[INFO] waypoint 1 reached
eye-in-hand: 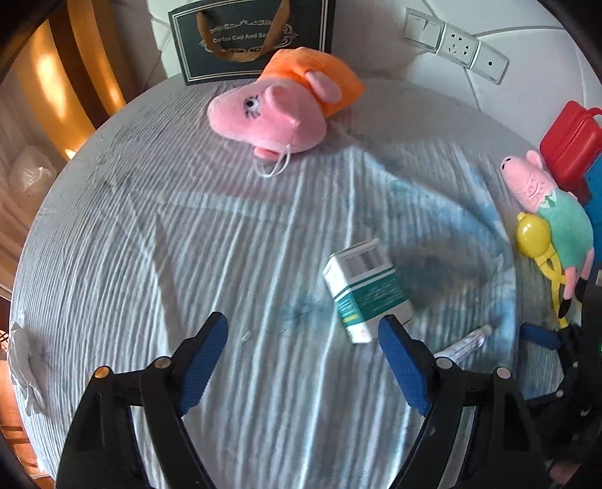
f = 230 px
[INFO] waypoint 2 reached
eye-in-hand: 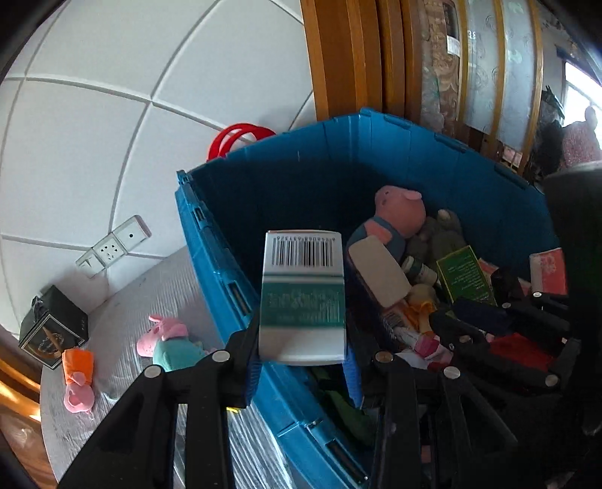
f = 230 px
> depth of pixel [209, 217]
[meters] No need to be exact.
0.22 m
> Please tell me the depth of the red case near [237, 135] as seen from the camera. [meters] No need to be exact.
0.42 m
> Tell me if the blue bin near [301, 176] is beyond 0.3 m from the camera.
yes
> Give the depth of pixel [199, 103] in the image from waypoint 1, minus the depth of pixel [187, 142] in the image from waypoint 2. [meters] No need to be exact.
-0.21 m
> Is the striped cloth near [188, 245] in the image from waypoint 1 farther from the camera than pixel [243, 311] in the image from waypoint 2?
yes
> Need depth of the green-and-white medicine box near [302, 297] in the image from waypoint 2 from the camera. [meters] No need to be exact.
0.09 m
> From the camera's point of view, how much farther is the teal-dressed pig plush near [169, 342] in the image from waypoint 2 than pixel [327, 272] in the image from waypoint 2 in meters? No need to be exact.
0.26 m
